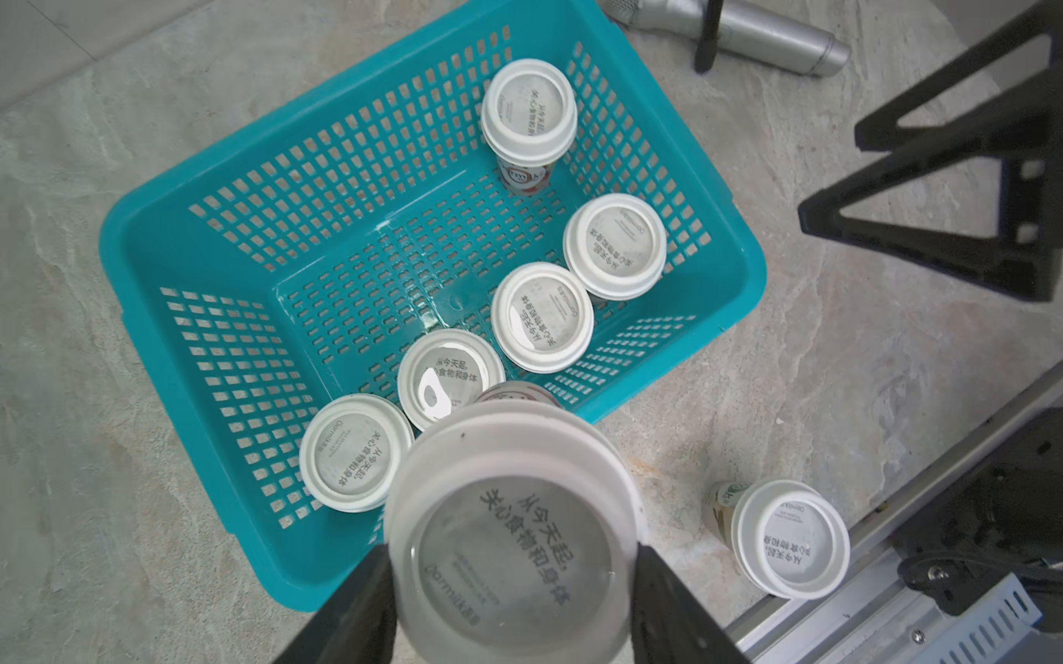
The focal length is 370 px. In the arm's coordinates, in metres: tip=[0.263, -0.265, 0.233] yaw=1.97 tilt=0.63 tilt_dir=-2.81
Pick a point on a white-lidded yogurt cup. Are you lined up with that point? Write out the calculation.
White-lidded yogurt cup: pixel (512, 494)
Going straight down, the gripper lands at: (518, 557)
Gap right in the picture ~ -0.002 m
Gap up in the picture ~ 0.017 m
Picture right, in the arm's axes = (cos(yaw), sin(yaw)) = (cos(1.97), sin(1.97)) = (-0.389, 0.921)
Picture up, in the arm's axes = (-sin(yaw), cos(yaw)) = (-0.921, -0.389)
Move = gap right * picture right + gap up * picture up = -0.002 * (-0.389, 0.921) + 0.017 * (-0.921, -0.389) = (-0.015, -0.008) m
Goal = tip + move = (0.263, -0.265) + (-0.015, -0.008) = (0.248, -0.273) m
Length of the move = sqrt((-0.015)**2 + (-0.008)**2) = 0.017 m
Lined up (within 0.02 m)? 0.017 < 0.02, so yes
